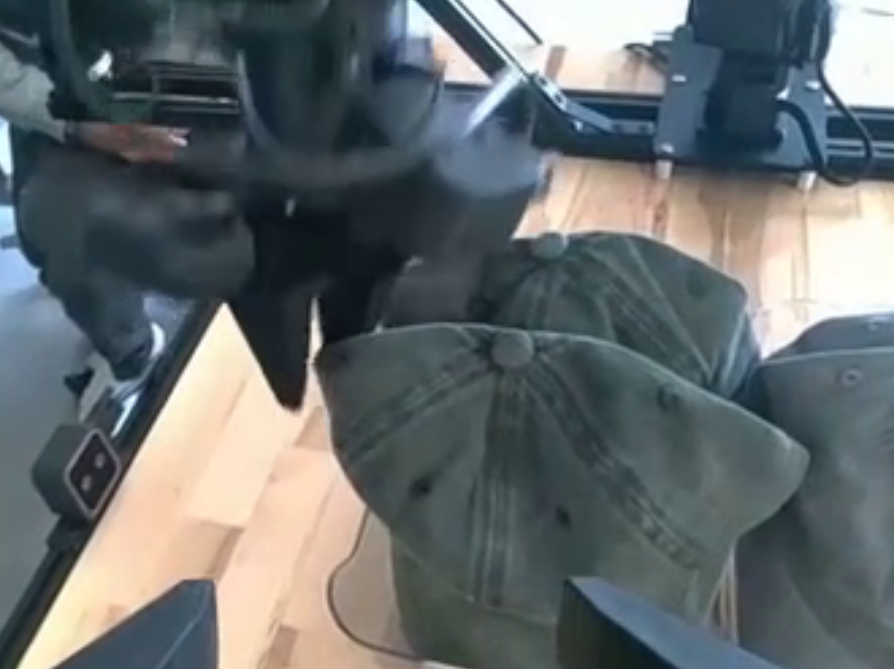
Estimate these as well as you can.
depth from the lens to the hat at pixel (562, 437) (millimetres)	321
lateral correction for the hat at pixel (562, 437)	right
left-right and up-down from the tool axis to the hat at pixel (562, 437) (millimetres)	78 to the right, then 50 down
